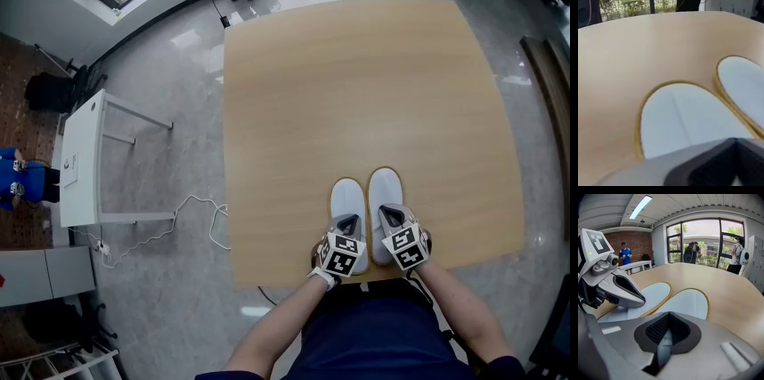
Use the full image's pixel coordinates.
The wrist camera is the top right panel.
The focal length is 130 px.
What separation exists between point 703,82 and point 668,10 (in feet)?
8.097

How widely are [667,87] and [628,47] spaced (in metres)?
0.207

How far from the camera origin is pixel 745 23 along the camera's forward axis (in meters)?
0.461

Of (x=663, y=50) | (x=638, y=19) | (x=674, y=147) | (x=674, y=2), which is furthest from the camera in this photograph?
(x=674, y=2)

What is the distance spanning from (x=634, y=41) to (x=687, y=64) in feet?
0.622

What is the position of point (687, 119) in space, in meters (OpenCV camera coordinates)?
(0.014, 0.026, 0.125)

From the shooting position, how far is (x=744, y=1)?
1601 millimetres

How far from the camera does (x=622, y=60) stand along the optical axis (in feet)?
0.831

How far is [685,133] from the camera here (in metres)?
0.119

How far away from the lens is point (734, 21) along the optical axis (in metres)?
0.480

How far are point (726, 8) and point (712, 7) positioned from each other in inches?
9.65

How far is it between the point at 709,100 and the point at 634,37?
321mm

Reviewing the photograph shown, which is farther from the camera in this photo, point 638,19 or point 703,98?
point 638,19

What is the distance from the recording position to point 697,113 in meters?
0.126

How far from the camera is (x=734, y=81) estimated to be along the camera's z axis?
15.0 cm

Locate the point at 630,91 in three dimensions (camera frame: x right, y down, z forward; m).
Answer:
(-0.054, -0.002, 0.180)

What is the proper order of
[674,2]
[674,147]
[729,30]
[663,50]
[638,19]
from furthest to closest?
[674,2], [638,19], [729,30], [663,50], [674,147]

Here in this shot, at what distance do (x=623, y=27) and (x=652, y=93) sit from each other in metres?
0.446

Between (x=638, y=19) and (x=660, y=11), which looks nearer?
(x=638, y=19)

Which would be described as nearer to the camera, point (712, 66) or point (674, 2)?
point (712, 66)

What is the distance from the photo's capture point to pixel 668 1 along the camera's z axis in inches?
79.88

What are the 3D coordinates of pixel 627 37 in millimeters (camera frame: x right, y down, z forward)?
(-135, -153, 369)

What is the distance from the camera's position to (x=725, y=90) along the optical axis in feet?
0.463
